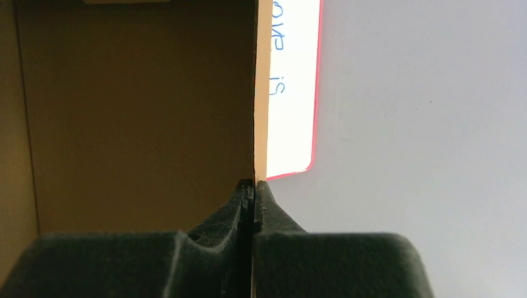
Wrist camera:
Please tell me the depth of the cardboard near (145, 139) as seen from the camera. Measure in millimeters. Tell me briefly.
About 199 millimeters from the camera.
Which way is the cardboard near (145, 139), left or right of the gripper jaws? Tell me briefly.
left
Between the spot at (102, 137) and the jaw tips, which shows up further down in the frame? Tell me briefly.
The jaw tips are further down in the frame.
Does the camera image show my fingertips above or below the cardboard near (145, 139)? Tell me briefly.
The fingertips appear below the cardboard near (145, 139) in the camera image.
